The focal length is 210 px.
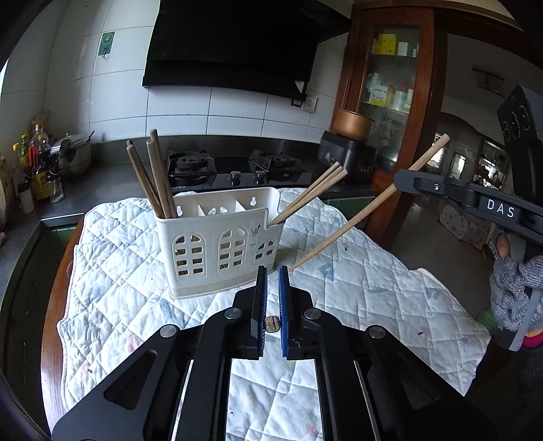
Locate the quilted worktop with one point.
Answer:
(390, 288)

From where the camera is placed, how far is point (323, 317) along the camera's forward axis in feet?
0.247

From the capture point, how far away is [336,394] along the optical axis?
40 millimetres

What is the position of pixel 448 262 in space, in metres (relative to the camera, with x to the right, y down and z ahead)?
(2.264, 0.550, 1.971)

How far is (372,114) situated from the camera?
110.8 cm

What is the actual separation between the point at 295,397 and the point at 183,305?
8.03 inches

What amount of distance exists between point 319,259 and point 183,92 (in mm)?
980

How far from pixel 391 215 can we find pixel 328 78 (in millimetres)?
969

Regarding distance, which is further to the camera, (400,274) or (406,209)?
(406,209)

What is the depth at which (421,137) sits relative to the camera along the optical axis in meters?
0.842

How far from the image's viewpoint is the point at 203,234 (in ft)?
0.812

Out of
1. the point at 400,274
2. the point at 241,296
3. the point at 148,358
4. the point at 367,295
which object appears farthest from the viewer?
the point at 400,274

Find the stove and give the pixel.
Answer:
(234,168)

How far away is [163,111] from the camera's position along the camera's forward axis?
829 millimetres

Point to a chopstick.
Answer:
[372, 205]

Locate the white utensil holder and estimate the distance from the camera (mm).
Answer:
[221, 241], 267 mm

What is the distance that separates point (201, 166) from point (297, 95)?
2.331 feet

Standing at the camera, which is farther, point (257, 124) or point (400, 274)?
point (257, 124)

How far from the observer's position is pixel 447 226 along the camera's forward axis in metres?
2.879

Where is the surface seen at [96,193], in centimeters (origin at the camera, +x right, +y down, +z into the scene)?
(-62.3, -9.2, 53.3)

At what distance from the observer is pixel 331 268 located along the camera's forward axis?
0.413 metres
